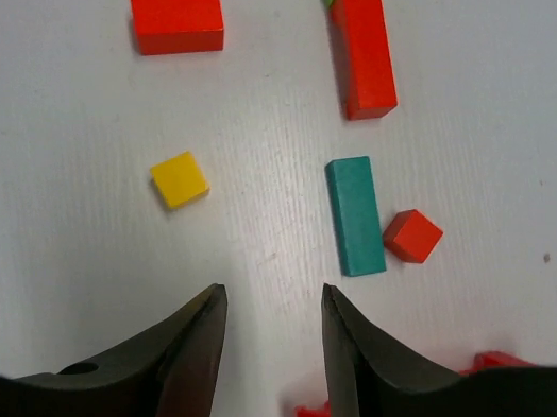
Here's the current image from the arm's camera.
<question>If this photo were turned upside down, would the teal block at (348, 174) show up to the left or right of the red block at (175, 20)?</question>
<answer>Left</answer>
<question>With x set to the teal block at (348, 174)'s center column, would img[:, x:] contain the red block at (175, 20)'s center?</question>
<answer>No</answer>
